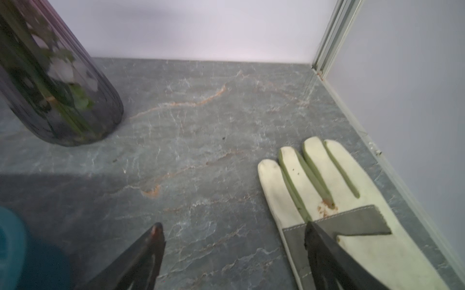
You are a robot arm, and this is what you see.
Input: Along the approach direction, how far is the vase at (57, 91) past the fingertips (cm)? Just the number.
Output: 11.1
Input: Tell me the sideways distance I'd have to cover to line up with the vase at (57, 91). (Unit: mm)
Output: left 188
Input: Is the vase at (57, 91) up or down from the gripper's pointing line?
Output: up
